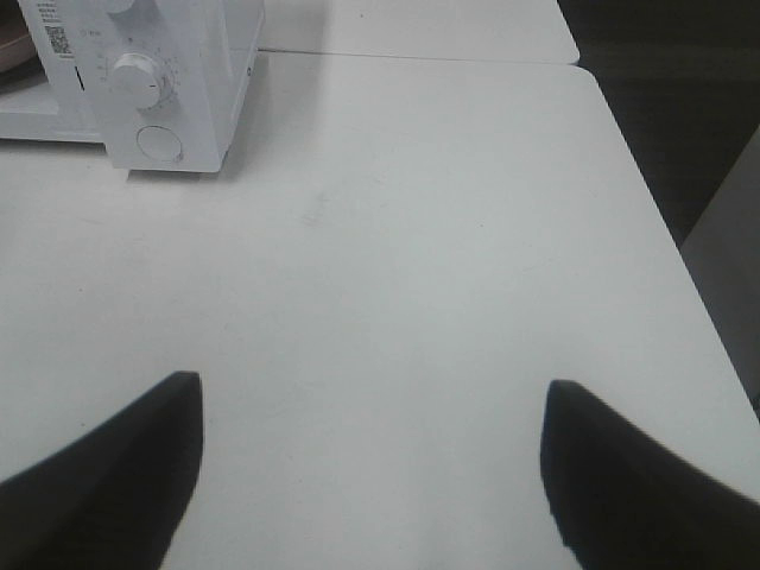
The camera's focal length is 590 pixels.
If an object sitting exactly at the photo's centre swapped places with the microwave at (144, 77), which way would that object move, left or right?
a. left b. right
a
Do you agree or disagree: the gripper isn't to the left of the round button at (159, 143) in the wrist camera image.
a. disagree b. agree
b
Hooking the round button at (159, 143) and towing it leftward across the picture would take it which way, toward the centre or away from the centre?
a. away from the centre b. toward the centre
a
